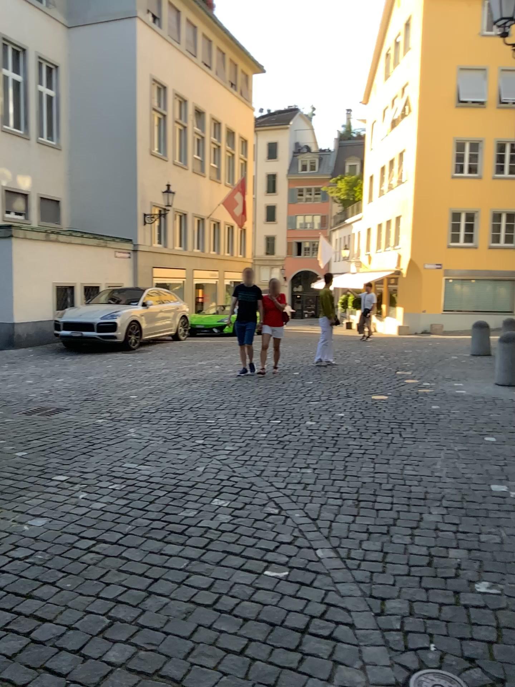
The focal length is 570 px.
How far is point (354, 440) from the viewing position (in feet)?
15.7

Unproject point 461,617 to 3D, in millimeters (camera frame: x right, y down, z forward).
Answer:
(805, 1104, 2234)

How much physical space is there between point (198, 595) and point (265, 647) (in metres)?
0.41

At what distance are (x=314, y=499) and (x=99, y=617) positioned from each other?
1645 mm

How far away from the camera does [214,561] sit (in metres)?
2.68

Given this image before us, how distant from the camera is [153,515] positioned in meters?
3.21

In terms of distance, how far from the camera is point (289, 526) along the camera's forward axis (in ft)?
10.2

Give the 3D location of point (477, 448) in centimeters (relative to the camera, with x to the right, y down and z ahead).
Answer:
(173, 88, 445)

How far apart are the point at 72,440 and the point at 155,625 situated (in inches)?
115

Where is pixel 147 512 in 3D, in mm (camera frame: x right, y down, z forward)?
(-623, 1009, 3254)

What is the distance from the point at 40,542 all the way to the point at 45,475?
1119mm

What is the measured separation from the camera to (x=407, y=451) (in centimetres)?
445

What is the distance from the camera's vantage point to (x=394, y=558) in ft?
8.98

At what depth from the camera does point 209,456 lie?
4.41m

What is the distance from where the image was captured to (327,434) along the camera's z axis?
4.98 meters

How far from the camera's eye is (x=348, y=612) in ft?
7.52
